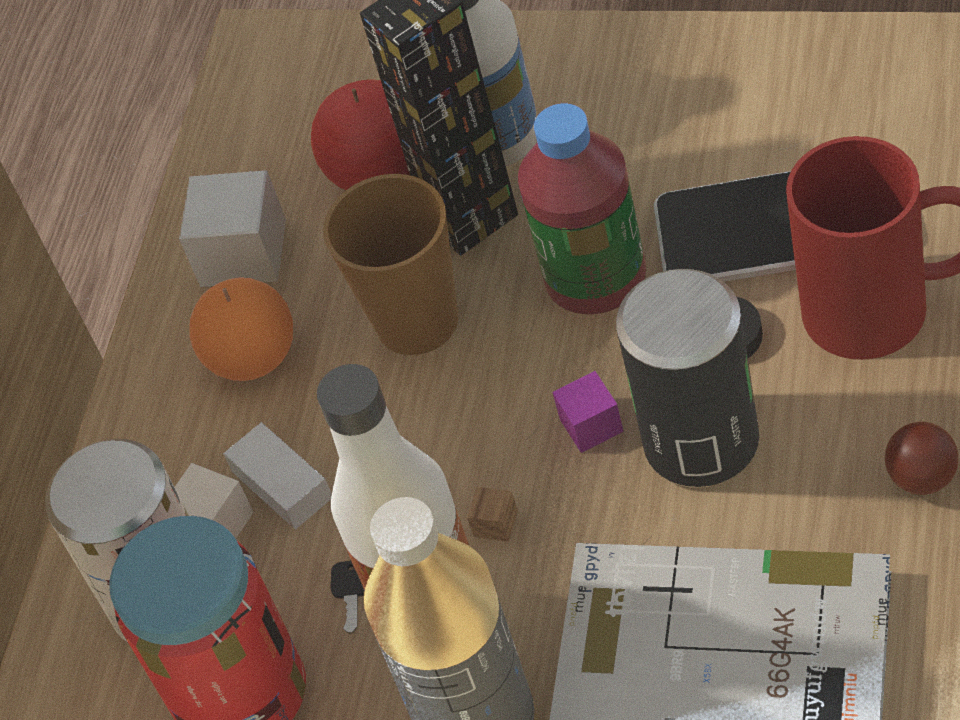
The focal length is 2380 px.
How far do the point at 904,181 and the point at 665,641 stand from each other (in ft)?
0.951

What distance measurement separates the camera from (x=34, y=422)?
1.928 m

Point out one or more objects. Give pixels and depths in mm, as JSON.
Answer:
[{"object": "block", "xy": [278, 475], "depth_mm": 1370}]

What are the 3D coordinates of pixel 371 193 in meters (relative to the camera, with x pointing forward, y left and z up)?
(1.396, 0.064, 0.098)

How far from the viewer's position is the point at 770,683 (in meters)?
1.237

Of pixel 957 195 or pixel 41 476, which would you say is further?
pixel 41 476

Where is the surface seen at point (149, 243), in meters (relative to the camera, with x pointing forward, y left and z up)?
(1.523, 0.211, 0.074)

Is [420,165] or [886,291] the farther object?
[420,165]

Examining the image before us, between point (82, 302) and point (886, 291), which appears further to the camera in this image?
point (82, 302)

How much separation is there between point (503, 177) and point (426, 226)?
68 mm

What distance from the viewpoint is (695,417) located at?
1.278 meters

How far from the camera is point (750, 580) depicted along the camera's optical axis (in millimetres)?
1275

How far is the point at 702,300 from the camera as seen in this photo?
1261 mm

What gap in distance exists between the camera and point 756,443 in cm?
133.7

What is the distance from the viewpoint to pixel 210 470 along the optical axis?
136.5 centimetres

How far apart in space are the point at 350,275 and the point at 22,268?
0.604 metres

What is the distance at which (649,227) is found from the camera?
1.456 m

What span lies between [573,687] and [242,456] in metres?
0.254
